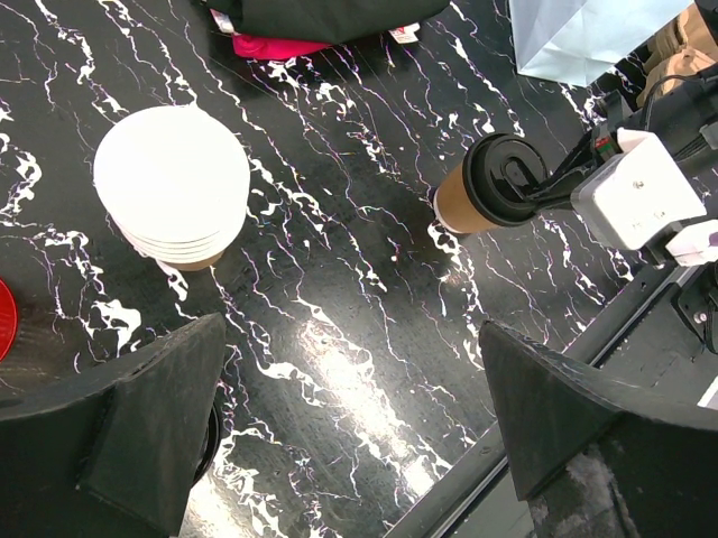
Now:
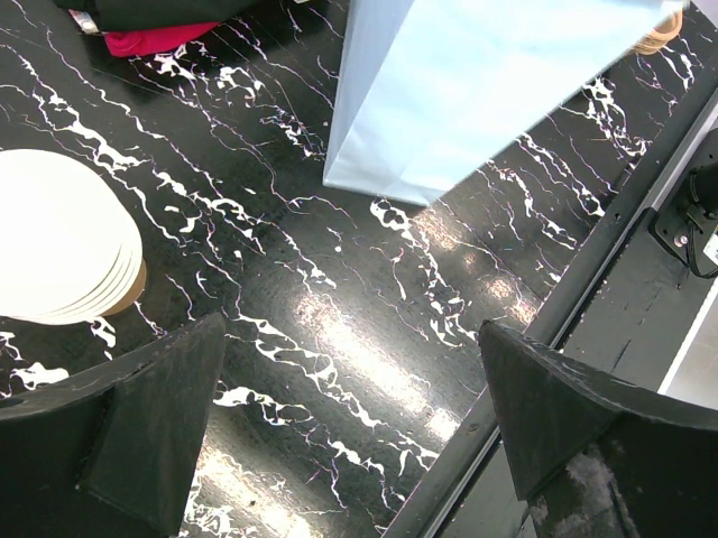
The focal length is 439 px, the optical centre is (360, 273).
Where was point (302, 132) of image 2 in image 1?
[380, 151]
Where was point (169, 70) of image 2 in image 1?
[279, 75]
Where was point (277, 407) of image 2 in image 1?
[315, 388]
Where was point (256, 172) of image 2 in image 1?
[335, 176]
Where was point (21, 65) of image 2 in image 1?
[159, 48]
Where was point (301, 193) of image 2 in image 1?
[370, 203]
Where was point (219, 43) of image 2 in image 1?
[324, 62]
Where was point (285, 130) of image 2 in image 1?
[366, 146]
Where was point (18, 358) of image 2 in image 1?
[102, 292]
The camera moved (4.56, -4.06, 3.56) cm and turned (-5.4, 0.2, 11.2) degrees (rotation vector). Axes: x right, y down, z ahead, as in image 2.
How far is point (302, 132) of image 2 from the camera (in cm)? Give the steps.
Match in image 1: (380, 151)
Lens distortion: small
Without the rotation = (380, 151) rotated by (5.4, -0.2, -11.2) degrees = (350, 104)
Shift in x = 350 - 302 = 48 px
Pixels from centre = 350 - 360 = -10 px
Depth = (focal length · move right - pixels from centre · move ahead) / shift = (439 · 4.56 - (-10) · 3.56) / 48 = (2001.84 - (-35.6)) / 48 = 2037.44 / 48 = 42.4 cm
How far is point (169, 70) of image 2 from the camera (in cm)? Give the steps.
Match in image 1: (279, 75)
Lens distortion: small
Without the rotation = (279, 75) rotated by (5.4, -0.2, -11.2) degrees = (231, 44)
Shift in x = 231 - 169 = 62 px
Pixels from centre = 231 - 360 = -129 px
Depth = (focal length · move right - pixels from centre · move ahead) / shift = (439 · 4.56 - (-129) · 3.56) / 62 = (2001.84 - (-459.24)) / 62 = 2461.08 / 62 = 39.7 cm
